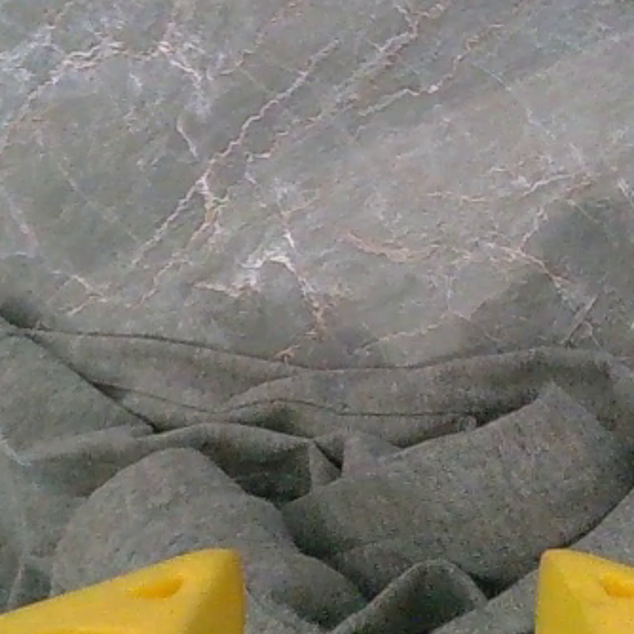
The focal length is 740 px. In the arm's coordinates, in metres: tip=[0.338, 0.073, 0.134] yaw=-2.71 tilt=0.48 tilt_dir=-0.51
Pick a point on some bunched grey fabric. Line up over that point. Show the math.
Bunched grey fabric: at (441, 502)
Where the gripper would land: (506, 419)
Offset right in the image ≈ -0.016 m
Offset up in the image ≈ -0.022 m
Image right, in the arm's axes = (cos(yaw), sin(yaw)) = (cos(-2.71), sin(-2.71)) = (-0.908, -0.418)
Image up, in the arm's axes = (-sin(yaw), cos(yaw)) = (0.418, -0.908)
Move = offset right · image right + offset up · image up = -0.016 · (-0.908, -0.418) + (-0.022) · (0.418, -0.908) = (0.005, 0.027) m
New position = tip + move = (0.338, 0.073) + (0.005, 0.027) = (0.343, 0.100) m
Length of the move = √(0.005² + 0.027²) = 0.027 m
Lined up to begin with (within 0.02 m)? 0.027 ≥ 0.02, so no
